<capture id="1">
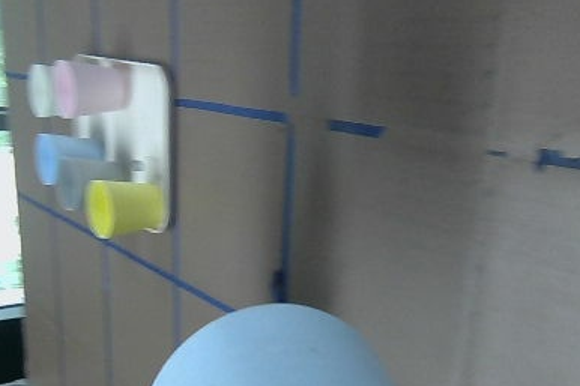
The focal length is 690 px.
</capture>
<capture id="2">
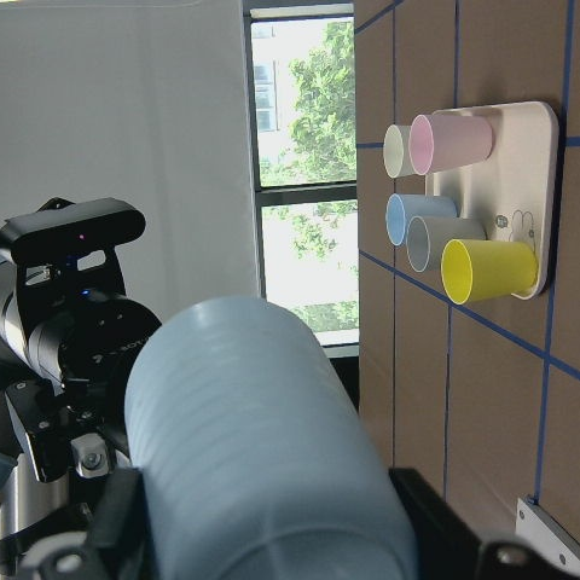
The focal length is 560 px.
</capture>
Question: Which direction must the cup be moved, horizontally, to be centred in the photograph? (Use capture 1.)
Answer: right

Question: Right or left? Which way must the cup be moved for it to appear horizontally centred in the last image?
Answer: left

